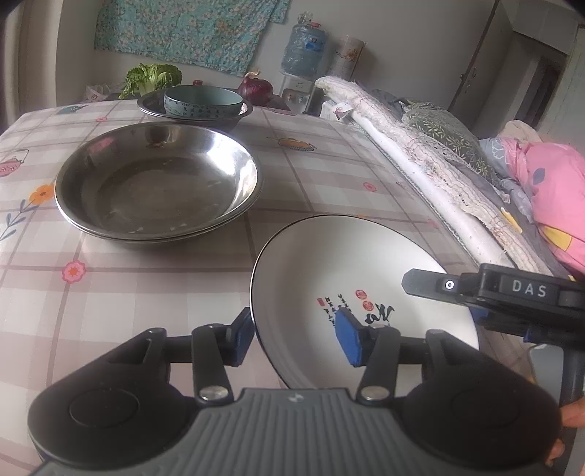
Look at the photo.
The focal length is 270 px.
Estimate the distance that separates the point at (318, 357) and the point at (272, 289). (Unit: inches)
2.0 inches.
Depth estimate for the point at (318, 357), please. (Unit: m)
0.152 metres.
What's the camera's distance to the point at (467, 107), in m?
2.136 metres.
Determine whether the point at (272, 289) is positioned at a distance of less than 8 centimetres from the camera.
No.
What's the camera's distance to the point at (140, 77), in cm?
48.1 centimetres.
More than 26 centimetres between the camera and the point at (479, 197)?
Yes.
